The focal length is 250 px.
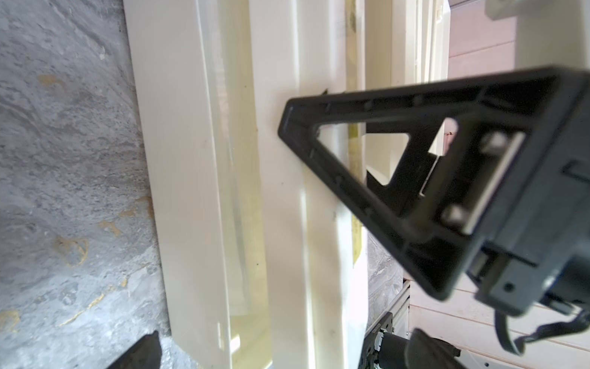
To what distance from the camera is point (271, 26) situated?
10.3 cm

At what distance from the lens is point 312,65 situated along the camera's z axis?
0.10 m

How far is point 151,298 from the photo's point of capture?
14.6 cm

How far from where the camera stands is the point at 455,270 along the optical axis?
0.240 ft

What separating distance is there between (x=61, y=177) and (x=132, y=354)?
0.09 m

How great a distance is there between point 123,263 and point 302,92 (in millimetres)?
129

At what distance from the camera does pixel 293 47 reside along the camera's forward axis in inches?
3.93

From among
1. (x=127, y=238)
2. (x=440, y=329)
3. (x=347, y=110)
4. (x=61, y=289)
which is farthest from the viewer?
(x=440, y=329)

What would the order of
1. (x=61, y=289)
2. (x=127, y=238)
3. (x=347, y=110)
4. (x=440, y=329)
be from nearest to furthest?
(x=347, y=110) < (x=61, y=289) < (x=127, y=238) < (x=440, y=329)

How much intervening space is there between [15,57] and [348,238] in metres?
0.16

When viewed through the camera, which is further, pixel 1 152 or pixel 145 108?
pixel 145 108

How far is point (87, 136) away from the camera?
0.404 feet

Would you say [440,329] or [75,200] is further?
[440,329]

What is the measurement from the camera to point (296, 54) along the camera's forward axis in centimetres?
10.0

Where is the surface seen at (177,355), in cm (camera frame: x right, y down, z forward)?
(-7.9, 10.7, 15.9)

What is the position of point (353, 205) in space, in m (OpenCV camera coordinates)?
(0.021, 0.008, 0.093)

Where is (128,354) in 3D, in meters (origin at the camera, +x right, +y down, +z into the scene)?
(-0.053, 0.050, 0.074)

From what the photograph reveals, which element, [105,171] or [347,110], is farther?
[105,171]

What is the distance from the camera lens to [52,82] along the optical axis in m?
0.11

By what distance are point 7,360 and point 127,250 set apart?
60 millimetres

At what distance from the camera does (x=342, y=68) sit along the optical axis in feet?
0.33

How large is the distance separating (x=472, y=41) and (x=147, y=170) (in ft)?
2.77

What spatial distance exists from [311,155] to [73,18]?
0.13 meters
